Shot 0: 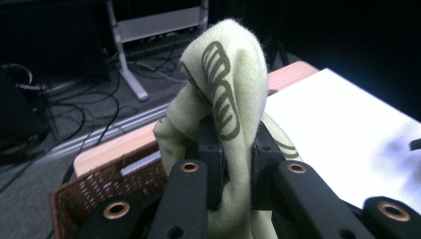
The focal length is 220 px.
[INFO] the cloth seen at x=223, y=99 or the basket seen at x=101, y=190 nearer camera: the cloth
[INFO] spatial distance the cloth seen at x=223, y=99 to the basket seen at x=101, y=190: 32 cm
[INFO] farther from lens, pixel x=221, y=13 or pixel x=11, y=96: pixel x=221, y=13
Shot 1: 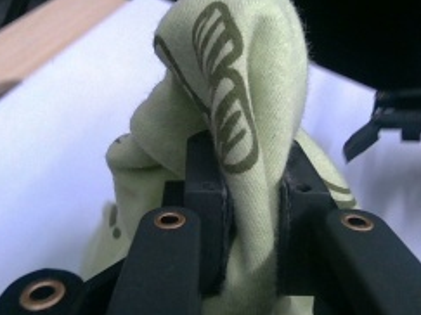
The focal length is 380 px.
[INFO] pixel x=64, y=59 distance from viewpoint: 41 cm
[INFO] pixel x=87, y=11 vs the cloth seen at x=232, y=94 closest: the cloth seen at x=232, y=94
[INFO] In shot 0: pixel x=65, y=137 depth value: 126 cm
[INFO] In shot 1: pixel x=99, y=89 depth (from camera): 39 cm
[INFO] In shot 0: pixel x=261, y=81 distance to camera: 8 cm
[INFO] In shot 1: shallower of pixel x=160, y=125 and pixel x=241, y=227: pixel x=241, y=227
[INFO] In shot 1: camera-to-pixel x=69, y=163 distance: 33 cm
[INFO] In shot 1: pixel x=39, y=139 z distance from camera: 34 cm
